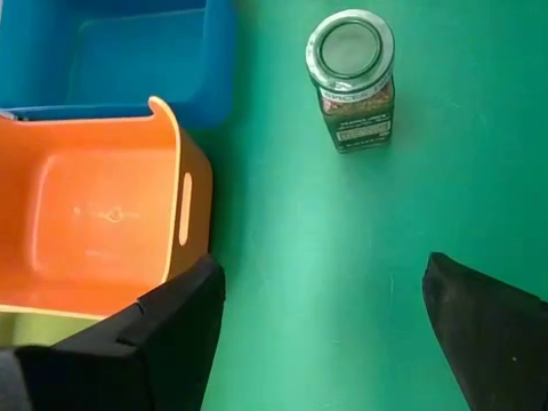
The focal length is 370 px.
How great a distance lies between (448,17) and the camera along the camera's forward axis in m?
0.279

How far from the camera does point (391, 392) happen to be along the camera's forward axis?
0.845 ft

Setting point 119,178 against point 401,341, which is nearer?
point 401,341

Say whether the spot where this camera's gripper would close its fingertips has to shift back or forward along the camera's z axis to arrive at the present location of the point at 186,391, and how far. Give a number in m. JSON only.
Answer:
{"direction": "back", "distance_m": 0.033}

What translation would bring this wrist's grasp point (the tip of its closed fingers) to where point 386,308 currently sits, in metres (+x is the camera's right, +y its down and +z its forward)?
(0.068, 0.055, 0.156)

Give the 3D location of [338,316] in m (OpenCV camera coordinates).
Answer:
(0.048, 0.083, 0.273)

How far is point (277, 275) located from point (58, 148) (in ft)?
0.750

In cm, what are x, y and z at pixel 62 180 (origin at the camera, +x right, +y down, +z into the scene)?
(-19.4, -2.2, 34.4)

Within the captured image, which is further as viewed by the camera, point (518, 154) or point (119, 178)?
point (119, 178)

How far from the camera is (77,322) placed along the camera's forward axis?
0.328m

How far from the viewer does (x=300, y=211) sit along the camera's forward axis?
290 mm

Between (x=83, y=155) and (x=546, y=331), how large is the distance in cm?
36.1

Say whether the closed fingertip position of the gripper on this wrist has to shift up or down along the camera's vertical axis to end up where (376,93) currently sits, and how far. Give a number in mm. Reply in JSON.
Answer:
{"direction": "up", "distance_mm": 78}

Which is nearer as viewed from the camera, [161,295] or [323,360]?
[161,295]

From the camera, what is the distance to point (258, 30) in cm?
31.9

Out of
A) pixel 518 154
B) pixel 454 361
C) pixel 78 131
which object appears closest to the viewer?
pixel 454 361

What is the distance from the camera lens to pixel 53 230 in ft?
1.118

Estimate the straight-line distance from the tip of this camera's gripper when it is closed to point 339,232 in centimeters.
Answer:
17.5

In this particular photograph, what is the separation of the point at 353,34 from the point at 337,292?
0.580ft

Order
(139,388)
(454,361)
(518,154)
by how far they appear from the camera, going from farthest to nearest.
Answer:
1. (518,154)
2. (454,361)
3. (139,388)

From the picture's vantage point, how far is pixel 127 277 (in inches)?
12.42

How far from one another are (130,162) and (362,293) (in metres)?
0.225

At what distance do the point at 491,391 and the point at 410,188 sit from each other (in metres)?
0.212

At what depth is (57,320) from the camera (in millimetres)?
333

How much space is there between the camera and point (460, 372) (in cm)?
8.4

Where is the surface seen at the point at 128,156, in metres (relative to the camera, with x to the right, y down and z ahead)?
(-0.128, -0.043, 0.330)

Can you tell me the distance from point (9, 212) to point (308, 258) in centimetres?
26.3
